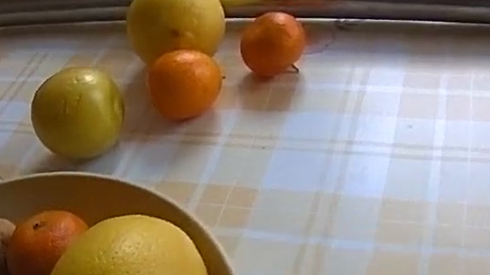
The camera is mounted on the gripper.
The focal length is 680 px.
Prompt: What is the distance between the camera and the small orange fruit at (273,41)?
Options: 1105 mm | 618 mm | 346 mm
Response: 346 mm

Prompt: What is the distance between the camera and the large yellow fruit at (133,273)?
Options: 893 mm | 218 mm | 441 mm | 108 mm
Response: 218 mm

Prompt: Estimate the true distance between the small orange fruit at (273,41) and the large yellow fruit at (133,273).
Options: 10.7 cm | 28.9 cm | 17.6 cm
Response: 17.6 cm

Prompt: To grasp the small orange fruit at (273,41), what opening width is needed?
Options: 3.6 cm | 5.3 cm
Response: 3.6 cm

